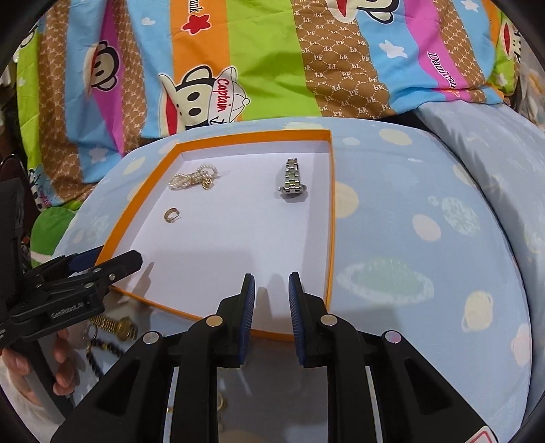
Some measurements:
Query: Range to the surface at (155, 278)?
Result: Approximately 165 millimetres.
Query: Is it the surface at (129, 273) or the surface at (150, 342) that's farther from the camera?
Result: The surface at (129, 273).
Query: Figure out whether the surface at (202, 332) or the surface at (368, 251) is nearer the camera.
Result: The surface at (202, 332).
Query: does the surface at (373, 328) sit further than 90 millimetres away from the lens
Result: Yes.
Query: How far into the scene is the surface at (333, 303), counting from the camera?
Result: Approximately 131 millimetres.
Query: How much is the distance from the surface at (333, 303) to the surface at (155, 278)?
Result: Approximately 150 millimetres.
